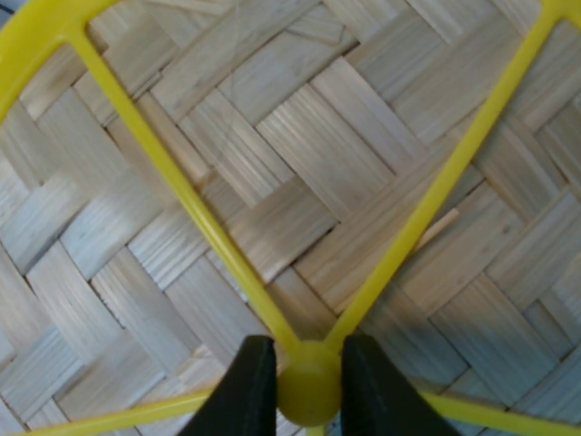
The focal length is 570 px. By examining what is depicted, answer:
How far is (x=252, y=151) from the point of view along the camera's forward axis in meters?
0.143

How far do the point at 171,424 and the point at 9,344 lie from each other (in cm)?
5.1

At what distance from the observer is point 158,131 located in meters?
0.148

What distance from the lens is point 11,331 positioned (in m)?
0.154

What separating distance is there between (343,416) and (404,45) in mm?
87

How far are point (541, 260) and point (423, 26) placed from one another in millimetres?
62

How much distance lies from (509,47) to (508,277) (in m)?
0.054

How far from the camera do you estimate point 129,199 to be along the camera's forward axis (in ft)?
0.485

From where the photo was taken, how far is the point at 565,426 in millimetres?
135

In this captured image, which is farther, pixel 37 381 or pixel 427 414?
pixel 37 381

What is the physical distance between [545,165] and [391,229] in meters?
0.039

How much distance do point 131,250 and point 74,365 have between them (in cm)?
3.5

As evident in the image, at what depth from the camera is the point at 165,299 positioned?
0.145 metres

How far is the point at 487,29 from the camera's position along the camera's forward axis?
13.8cm

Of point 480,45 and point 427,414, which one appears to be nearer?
point 427,414

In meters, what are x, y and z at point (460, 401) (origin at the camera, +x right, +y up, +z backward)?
(0.040, -0.043, -0.135)

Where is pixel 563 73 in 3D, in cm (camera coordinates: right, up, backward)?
(6.5, 3.4, -13.8)

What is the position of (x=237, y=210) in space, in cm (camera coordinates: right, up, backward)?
(-1.3, 0.2, -14.4)

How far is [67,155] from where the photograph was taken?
0.499 ft

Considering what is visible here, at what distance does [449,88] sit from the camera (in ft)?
0.454
